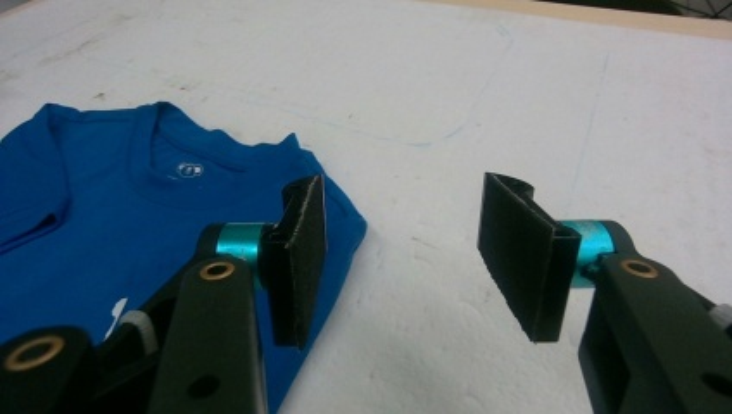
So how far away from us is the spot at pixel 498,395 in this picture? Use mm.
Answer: 141
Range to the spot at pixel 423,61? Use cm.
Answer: 30.1
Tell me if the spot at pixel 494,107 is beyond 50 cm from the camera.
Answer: No
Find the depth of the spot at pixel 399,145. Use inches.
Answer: 9.4
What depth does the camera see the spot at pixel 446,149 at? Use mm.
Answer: 232
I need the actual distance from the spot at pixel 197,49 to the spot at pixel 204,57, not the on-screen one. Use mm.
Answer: 23
